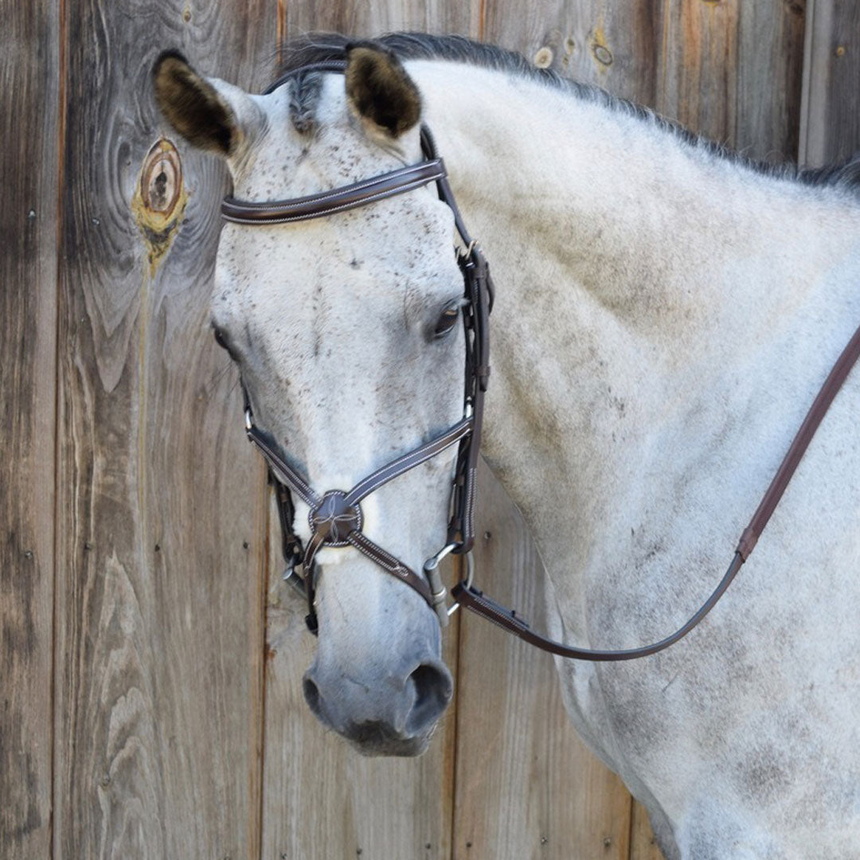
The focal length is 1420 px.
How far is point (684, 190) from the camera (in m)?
1.425
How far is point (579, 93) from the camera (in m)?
1.441
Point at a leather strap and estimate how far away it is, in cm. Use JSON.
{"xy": [333, 196], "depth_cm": 123.9}
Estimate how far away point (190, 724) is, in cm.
182.6
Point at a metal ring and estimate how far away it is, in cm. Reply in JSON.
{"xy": [466, 580], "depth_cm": 143.8}
